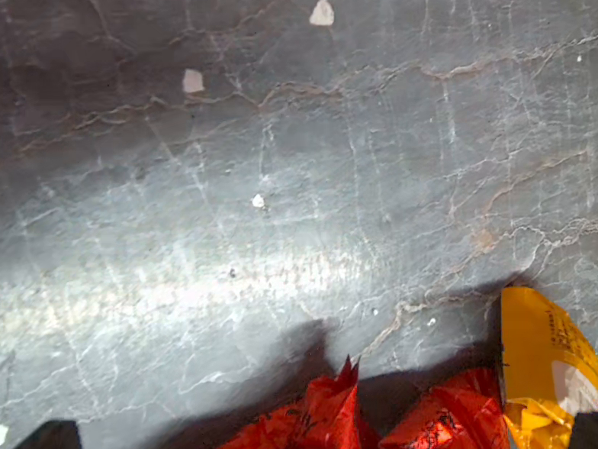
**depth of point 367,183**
7.5 inches.

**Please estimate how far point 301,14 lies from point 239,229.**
2.8 inches.

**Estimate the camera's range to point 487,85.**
7.8 inches.

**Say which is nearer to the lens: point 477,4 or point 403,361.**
Point 477,4.

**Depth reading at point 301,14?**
6.4 inches.

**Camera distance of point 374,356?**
8.5 inches.

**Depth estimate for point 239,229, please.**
7.0 inches.

